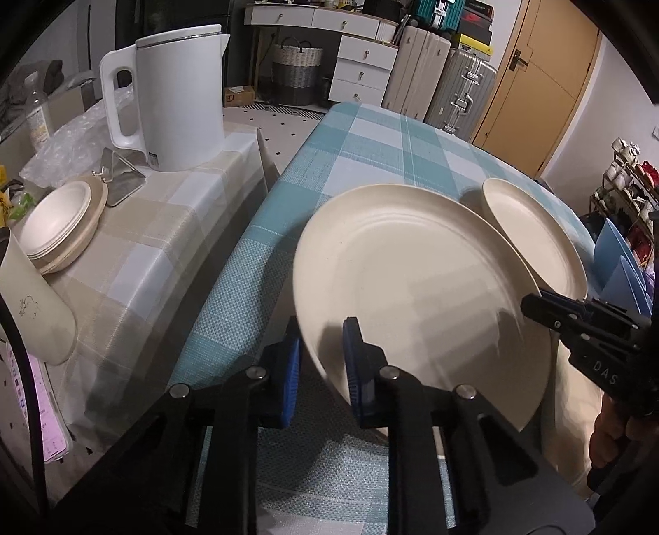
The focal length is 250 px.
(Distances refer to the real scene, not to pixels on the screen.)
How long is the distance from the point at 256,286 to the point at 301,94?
1.95 m

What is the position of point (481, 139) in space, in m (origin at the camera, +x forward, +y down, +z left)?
(2.054, -1.233, -1.675)

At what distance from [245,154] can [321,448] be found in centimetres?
49.8

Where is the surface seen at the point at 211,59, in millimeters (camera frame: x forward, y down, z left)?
(282, -315, 175)

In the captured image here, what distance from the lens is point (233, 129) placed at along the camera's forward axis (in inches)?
19.72

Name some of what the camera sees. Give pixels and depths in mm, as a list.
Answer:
- beige checked side table (164,230): 301 mm
- teal checked table (370,136): 356 mm
- large cream plate (412,288): 176 mm
- metal clip stand (120,176): 343 mm
- white kettle (177,98): 294 mm

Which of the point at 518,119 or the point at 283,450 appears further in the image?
the point at 518,119

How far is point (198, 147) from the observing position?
37.9cm

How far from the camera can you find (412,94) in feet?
4.69

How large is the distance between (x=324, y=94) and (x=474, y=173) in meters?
1.78

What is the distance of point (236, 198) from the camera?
468 millimetres

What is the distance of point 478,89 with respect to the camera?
4.096 feet

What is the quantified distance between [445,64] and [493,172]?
4.970 ft

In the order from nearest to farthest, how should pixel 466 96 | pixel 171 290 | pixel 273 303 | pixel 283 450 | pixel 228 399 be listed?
pixel 228 399 < pixel 283 450 < pixel 273 303 < pixel 171 290 < pixel 466 96

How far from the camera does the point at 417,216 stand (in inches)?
8.47

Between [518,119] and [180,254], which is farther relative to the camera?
[518,119]

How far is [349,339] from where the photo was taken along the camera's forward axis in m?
0.10

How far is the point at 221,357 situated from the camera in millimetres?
132
